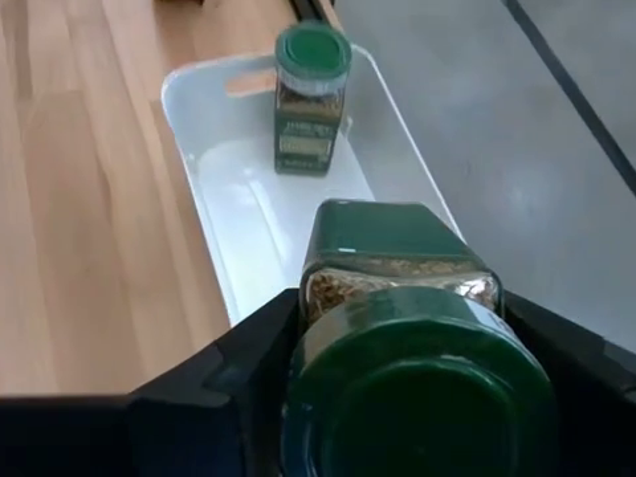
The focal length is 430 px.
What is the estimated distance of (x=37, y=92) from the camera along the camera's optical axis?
350 millimetres

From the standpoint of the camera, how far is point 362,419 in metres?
0.064

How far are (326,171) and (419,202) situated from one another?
0.085 m

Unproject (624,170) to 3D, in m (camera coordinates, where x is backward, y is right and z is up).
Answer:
(-1.447, 1.081, 0.241)

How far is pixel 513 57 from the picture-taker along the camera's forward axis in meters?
1.597

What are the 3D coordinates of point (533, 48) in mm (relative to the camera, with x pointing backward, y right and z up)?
(-1631, 844, 745)

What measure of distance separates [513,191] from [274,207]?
124.2cm

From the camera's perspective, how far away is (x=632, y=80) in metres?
1.622

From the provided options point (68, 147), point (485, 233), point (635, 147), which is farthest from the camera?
point (635, 147)

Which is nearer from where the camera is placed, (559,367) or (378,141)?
(559,367)

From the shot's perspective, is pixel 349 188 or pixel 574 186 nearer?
pixel 349 188

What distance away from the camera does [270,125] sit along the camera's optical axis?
338 mm

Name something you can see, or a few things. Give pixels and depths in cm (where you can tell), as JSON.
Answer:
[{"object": "green-capped spice jar", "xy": [399, 280]}, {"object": "cap", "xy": [419, 398], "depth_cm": 6.3}]

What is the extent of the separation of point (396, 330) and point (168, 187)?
296 mm

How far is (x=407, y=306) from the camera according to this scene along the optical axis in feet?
0.222

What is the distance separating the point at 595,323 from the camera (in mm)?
1220

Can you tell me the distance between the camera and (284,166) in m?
0.325

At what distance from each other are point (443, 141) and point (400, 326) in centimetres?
144.7
